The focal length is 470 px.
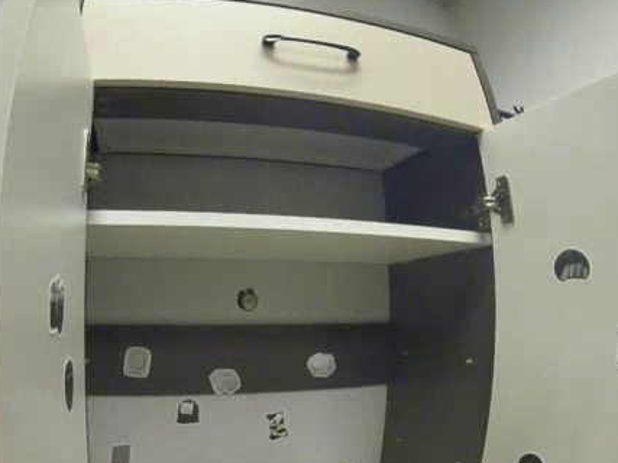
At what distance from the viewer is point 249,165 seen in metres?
0.734

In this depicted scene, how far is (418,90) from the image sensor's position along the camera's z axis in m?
0.568

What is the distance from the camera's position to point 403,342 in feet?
2.427

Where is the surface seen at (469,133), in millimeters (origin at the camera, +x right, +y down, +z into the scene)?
(227, -155, 604)

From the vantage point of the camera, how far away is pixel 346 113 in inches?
21.75

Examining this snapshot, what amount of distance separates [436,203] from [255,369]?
15.83 inches

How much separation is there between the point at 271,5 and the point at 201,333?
539 millimetres

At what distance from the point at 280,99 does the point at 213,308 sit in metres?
0.371

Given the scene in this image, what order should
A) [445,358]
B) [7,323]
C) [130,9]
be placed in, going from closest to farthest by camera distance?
1. [7,323]
2. [130,9]
3. [445,358]

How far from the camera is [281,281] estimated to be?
73.7 cm

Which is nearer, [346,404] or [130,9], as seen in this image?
[130,9]

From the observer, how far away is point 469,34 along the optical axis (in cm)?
177.0

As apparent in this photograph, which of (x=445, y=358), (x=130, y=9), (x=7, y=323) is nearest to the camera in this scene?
(x=7, y=323)

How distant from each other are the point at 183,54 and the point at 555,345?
1.743 ft

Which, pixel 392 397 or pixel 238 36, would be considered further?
pixel 392 397

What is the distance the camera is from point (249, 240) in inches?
21.49

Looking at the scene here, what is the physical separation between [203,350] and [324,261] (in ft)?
0.847

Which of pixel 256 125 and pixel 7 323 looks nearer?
pixel 7 323

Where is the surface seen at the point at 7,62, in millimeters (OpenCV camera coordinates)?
(-112, -84, 147)

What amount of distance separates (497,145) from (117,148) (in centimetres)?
52.9

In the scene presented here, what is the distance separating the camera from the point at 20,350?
0.508 ft

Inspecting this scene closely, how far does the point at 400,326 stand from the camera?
75.9 centimetres

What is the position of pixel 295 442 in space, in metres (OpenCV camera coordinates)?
(-0.005, 0.382, 0.680)
